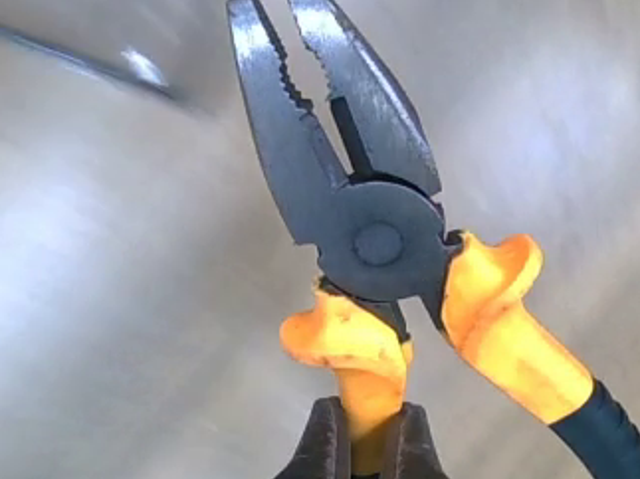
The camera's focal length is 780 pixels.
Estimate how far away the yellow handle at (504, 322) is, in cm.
14.4
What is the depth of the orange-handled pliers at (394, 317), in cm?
13.3
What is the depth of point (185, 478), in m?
0.252
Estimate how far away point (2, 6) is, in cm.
21.0
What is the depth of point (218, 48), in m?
0.225
